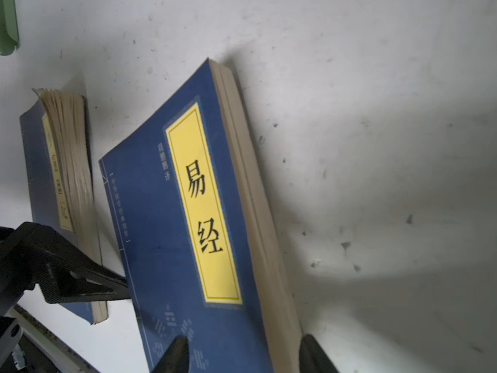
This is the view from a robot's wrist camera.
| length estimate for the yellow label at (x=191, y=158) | 0.09 metres |
